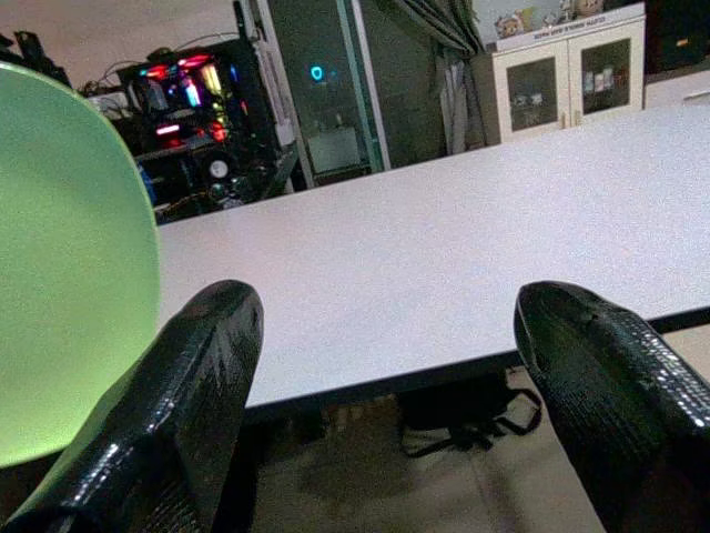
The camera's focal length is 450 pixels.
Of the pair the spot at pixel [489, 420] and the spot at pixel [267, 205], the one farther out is the spot at pixel [489, 420].
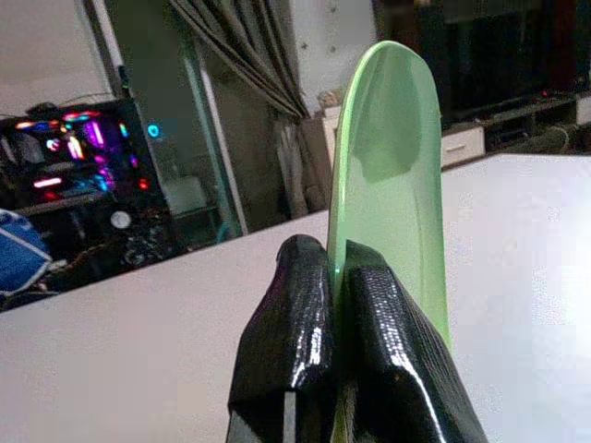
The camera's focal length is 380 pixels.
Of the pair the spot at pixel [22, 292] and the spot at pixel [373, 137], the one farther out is the spot at pixel [22, 292].
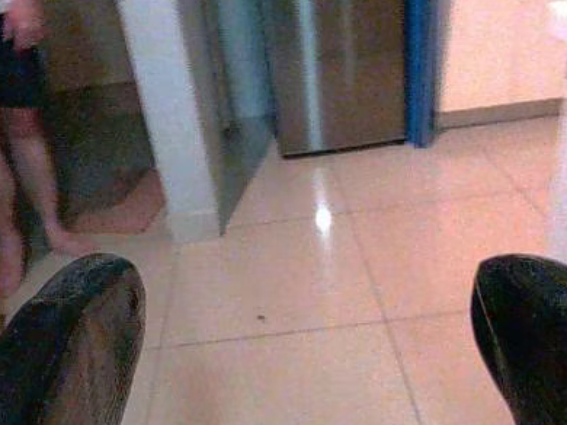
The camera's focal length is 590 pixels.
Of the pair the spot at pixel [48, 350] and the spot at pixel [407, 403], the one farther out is the spot at pixel [407, 403].
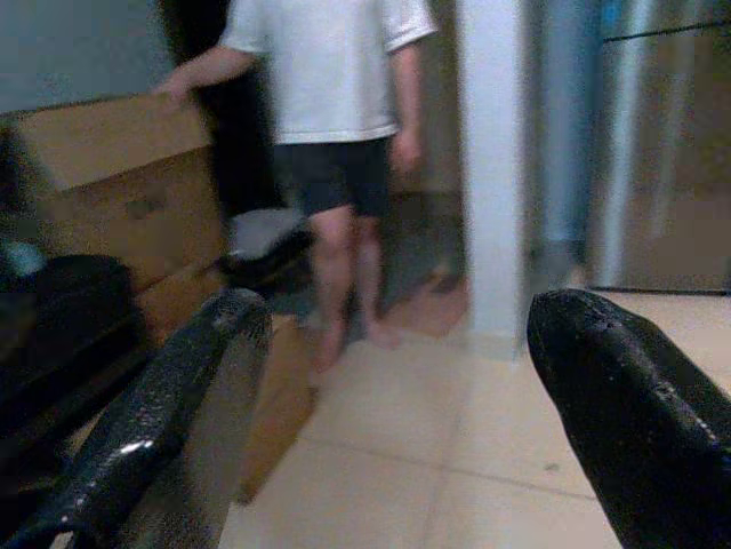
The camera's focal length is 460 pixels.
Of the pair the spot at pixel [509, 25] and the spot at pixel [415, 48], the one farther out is the spot at pixel [415, 48].
